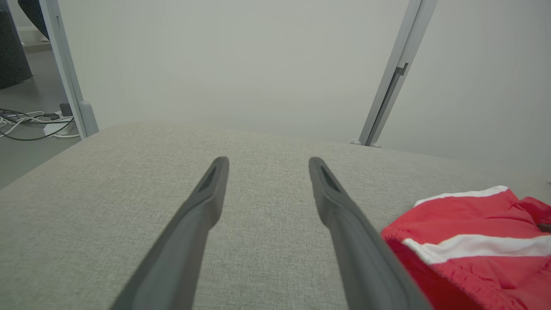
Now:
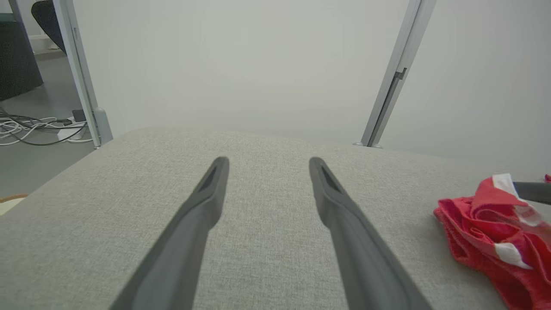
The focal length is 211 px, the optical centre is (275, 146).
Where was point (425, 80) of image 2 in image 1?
[427, 76]
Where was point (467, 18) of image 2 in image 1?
[472, 11]
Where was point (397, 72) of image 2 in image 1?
[397, 68]
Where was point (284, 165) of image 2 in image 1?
[275, 166]
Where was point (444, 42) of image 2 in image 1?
[448, 36]
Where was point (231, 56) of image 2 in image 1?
[223, 47]
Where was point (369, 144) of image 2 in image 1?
[367, 142]
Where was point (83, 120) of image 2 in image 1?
[70, 115]
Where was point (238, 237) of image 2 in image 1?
[216, 252]
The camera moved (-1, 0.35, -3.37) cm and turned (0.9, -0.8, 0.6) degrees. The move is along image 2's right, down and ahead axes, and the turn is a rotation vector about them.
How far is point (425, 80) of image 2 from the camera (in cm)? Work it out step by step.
Same point in image 1: (427, 76)
Lens distortion: small
Without the rotation = (427, 76) rotated by (-0.9, 0.8, -0.6) degrees = (430, 77)
Shift in x = 430 − 425 = 5 px, too small to triangulate
Depth ≈ 64.3 cm
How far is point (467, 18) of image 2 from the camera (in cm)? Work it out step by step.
Same point in image 1: (472, 11)
Lens distortion: too large to triangulate
Depth ≈ 55.5 cm
